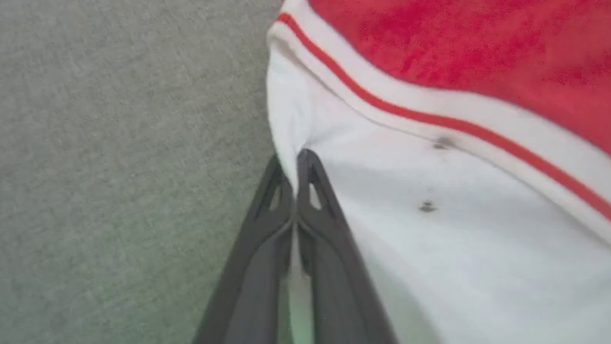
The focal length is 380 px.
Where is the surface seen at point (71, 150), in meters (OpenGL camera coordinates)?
(-0.073, 0.007, -0.112)

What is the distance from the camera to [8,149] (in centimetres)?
11.1

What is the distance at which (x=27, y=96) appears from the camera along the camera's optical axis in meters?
0.117

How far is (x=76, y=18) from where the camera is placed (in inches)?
5.07

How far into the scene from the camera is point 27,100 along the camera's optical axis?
0.382ft

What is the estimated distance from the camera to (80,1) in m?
0.131

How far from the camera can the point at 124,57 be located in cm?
12.3

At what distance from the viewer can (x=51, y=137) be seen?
11.3 cm

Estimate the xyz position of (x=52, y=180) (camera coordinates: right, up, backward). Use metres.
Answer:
(-0.077, -0.003, -0.108)

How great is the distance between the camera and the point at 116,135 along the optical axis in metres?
0.112

